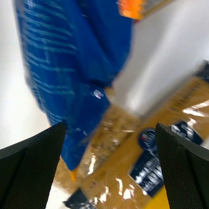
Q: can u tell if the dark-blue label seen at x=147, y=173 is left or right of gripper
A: right
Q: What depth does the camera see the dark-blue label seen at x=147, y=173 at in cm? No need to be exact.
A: 22 centimetres
